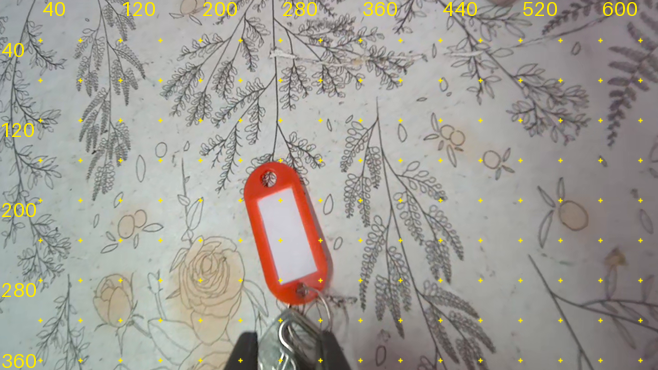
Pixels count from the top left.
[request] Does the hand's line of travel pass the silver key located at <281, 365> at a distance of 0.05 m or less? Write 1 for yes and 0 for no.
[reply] 1
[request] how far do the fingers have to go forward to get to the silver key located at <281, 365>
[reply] Something like 0.012 m.
